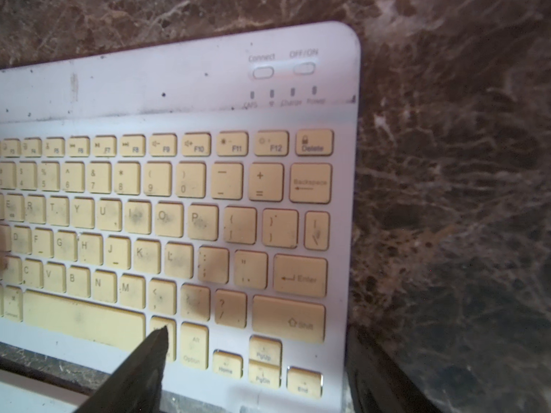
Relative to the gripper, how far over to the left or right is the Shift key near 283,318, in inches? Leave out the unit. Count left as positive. -0.4
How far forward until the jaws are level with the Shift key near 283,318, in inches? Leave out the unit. 0.2
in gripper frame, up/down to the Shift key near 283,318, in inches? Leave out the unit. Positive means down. -0.2
